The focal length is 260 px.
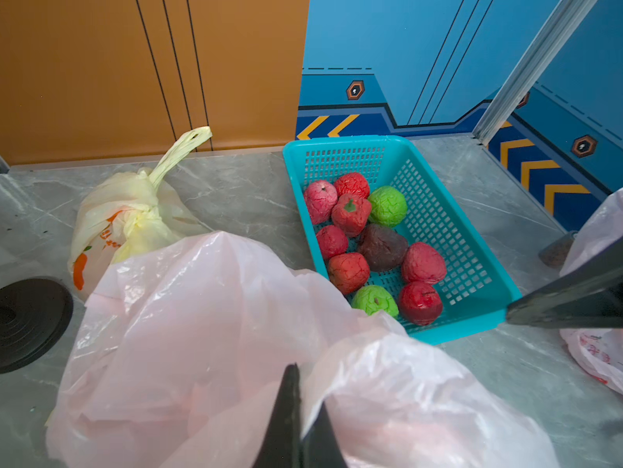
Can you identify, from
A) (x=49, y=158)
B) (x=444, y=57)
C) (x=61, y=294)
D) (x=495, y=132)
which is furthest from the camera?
(x=495, y=132)

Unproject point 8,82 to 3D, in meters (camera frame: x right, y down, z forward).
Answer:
(-0.502, -0.234, 0.408)

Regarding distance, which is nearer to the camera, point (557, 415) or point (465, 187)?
point (557, 415)

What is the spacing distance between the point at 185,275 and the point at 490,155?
86.8 centimetres

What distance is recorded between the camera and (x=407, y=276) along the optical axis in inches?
17.30

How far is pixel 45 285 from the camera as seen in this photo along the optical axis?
1.167 feet

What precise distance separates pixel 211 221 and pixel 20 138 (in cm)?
39.7

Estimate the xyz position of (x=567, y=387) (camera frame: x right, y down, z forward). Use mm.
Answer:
(386, 216, 413)

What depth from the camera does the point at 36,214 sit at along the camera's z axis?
0.43 meters

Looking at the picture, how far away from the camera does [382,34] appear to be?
53.4cm

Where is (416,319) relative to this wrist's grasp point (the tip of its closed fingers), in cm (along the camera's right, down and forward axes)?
(15.6, 6.9, 29.7)

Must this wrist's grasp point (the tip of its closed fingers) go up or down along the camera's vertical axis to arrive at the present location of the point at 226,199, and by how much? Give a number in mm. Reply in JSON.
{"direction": "up", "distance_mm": 114}

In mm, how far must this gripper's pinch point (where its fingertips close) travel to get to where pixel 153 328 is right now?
94

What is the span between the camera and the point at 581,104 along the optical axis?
24.74 inches

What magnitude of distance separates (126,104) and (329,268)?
481 mm

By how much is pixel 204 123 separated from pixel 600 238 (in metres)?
0.70

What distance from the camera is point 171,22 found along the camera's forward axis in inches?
16.34

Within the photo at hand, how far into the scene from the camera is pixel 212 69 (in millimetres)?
484

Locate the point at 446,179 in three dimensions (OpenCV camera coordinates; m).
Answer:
(0.333, -0.126, 0.660)

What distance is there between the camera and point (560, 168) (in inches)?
26.70

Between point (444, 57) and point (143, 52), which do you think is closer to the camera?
point (143, 52)

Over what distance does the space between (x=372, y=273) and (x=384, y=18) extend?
0.46 m

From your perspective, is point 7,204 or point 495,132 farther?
point 495,132

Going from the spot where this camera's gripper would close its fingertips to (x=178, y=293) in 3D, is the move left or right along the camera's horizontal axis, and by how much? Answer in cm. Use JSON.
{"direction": "left", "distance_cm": 7.2}

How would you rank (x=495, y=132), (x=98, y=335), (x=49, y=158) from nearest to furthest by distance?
(x=98, y=335)
(x=49, y=158)
(x=495, y=132)

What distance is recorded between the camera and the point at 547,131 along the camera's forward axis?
2.276 ft

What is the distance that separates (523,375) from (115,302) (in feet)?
1.75
